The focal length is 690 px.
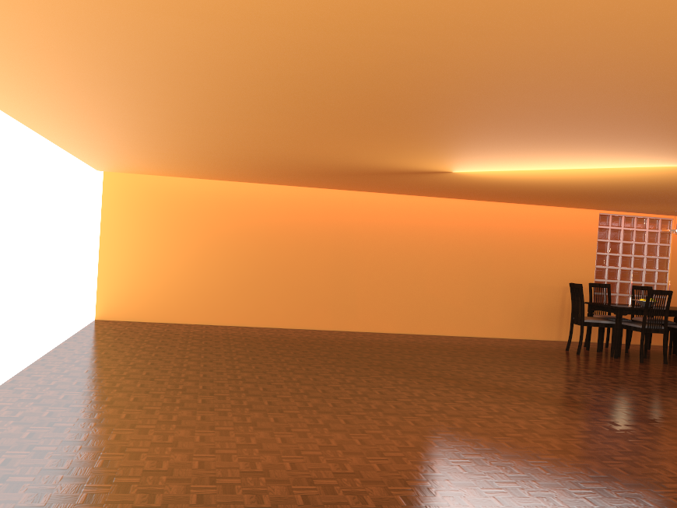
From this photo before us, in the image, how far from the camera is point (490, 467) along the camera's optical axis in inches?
133

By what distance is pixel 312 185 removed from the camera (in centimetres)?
779

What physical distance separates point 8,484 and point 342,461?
4.82 feet

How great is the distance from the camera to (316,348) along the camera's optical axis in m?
6.99

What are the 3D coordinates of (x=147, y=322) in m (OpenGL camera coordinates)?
(-2.27, -0.81, -8.13)

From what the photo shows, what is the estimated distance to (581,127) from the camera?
3550mm

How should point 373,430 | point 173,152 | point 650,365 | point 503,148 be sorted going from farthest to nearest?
point 650,365
point 173,152
point 503,148
point 373,430

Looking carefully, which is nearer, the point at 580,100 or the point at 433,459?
the point at 580,100

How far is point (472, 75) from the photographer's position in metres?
2.68

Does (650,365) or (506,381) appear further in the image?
(650,365)

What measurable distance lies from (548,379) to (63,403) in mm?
4035

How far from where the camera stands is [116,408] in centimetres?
401

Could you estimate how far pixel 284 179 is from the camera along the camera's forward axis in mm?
7263

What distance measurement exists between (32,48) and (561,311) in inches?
309

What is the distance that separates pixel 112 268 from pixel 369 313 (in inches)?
125

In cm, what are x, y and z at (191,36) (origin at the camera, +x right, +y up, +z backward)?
(-51, 75, -236)

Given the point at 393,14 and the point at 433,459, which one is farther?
the point at 433,459

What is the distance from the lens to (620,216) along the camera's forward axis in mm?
9286

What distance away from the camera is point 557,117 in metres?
3.36

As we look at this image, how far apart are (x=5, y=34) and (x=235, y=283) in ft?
19.6

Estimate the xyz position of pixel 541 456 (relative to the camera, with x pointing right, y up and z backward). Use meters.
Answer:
(1.07, -1.06, -3.64)

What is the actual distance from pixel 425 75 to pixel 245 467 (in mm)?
1876

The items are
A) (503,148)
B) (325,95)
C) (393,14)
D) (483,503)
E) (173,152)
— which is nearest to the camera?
(393,14)
